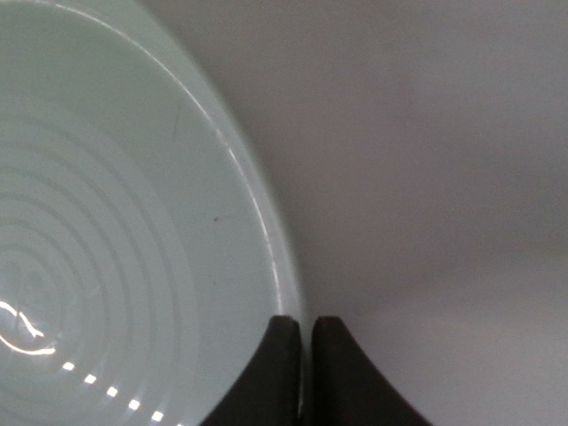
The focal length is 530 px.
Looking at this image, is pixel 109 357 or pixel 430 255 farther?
pixel 109 357

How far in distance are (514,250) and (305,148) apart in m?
0.049

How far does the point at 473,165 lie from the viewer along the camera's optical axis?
0.112m

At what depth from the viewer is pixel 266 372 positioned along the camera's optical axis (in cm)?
9.0

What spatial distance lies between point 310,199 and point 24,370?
105 millimetres

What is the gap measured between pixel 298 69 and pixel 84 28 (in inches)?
2.47

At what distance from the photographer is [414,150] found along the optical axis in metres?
0.115

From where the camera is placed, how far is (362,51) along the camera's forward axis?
0.115 metres

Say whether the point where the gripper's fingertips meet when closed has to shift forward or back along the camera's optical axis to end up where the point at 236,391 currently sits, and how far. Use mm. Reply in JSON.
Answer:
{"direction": "back", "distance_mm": 34}

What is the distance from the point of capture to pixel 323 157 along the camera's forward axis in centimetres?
12.1

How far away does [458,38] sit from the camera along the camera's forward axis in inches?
4.31

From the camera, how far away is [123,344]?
0.150 m

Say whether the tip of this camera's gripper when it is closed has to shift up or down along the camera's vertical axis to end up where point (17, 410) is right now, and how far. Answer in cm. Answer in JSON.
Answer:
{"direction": "down", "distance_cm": 2.7}

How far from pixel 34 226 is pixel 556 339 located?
5.39 inches

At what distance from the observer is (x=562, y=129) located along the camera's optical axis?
107 millimetres

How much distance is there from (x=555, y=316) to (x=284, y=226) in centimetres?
6.3

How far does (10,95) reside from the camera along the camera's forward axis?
0.496 ft

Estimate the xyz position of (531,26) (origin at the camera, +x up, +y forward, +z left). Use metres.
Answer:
(0.036, 0.106, -0.048)

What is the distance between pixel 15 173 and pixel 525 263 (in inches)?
5.35

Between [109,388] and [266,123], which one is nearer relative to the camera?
[266,123]

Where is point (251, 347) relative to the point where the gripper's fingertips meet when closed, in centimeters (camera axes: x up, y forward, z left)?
(-0.1, 1.6, 1.2)

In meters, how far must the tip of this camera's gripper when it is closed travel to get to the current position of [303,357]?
0.005

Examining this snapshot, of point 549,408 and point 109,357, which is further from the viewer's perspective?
point 109,357

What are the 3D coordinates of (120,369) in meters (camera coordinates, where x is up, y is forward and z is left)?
(-0.044, 0.151, 0.046)

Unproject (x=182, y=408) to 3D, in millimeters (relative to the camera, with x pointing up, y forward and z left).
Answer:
(-53, 143, 27)
